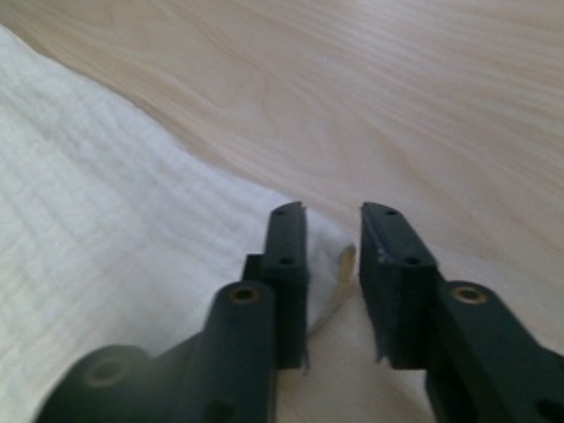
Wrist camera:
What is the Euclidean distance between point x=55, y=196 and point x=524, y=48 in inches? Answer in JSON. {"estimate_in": 8.1}
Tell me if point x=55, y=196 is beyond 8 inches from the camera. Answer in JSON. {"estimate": false}
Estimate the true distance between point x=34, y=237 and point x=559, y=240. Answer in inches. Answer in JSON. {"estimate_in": 7.1}
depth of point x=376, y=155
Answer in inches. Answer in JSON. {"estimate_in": 5.7}
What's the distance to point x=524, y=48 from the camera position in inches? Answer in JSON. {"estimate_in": 6.2}
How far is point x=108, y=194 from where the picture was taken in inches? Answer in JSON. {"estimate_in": 6.0}
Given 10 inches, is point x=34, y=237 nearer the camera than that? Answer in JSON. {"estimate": true}
